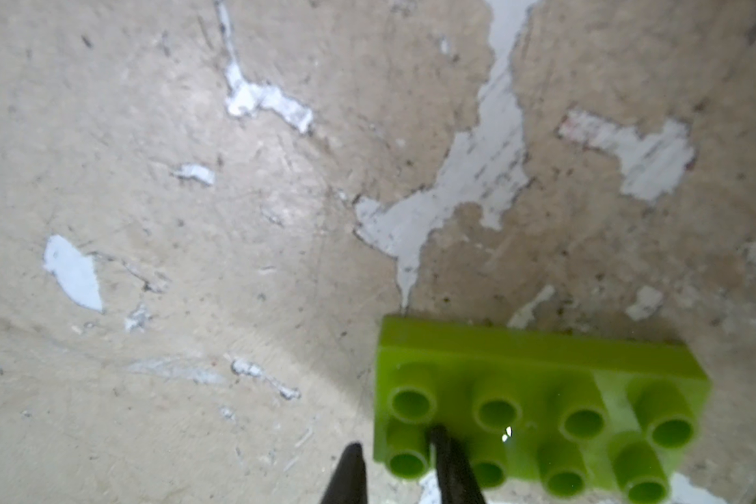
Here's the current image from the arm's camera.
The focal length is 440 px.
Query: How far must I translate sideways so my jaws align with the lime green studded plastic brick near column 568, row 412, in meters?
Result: right 0.031
